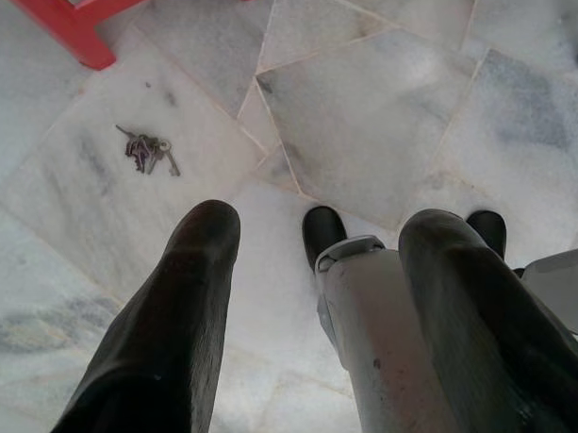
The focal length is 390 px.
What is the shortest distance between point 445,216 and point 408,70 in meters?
0.603

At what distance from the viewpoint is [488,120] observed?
0.626m

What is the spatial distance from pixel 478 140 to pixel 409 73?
0.522ft

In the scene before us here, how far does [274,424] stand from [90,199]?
505 millimetres

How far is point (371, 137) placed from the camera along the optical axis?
0.633 meters

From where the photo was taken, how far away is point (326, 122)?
2.079ft

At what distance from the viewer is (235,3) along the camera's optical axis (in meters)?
0.629

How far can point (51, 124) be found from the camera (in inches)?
25.67

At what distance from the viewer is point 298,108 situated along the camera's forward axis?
0.634 m

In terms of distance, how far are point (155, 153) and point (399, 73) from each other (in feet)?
1.406

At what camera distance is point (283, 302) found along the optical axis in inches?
25.69

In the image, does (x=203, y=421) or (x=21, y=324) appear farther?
(x=21, y=324)

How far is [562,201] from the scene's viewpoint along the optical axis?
0.630 metres

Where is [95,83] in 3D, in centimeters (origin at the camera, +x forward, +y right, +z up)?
(64.4, -32.8, 22.5)

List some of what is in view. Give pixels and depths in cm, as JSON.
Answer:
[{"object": "marble floor", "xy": [384, 110], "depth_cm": 63.0}]

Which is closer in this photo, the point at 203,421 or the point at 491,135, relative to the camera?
the point at 203,421

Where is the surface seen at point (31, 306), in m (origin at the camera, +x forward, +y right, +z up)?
(0.673, -0.453, -0.158)

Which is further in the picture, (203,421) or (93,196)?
(93,196)
